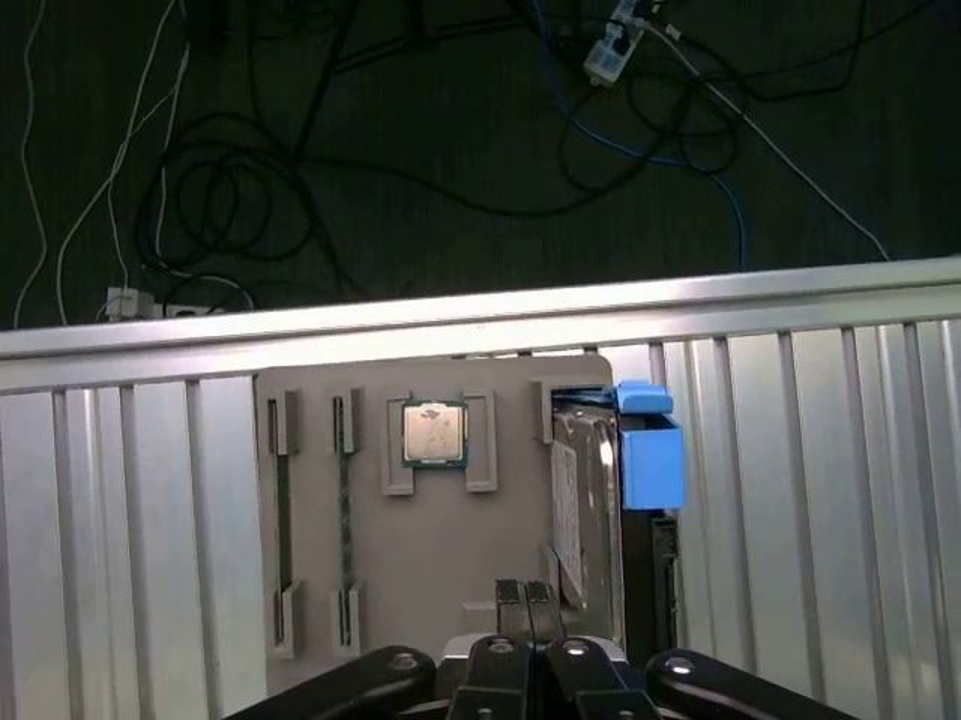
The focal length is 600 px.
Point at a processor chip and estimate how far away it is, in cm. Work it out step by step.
Location: (436, 426)
Endpoints: (434, 402), (434, 467)
Size in the image = 467 - 402 = 65 px
True size: about 3.6 cm
Distance from the camera = focal length * true size / size in the image = 600 * 3.6 / 65 = 33.2 cm
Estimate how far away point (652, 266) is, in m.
1.216
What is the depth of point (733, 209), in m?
1.221
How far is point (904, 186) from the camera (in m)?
1.224
